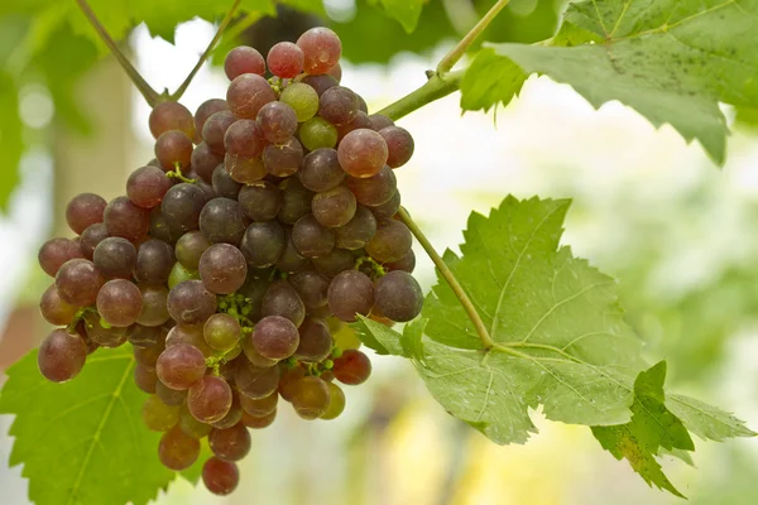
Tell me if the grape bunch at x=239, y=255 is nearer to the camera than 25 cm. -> No.
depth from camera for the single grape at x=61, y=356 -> 43 cm.
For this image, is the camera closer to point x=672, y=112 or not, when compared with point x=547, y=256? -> Yes.
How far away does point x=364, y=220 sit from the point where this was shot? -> 42 cm.
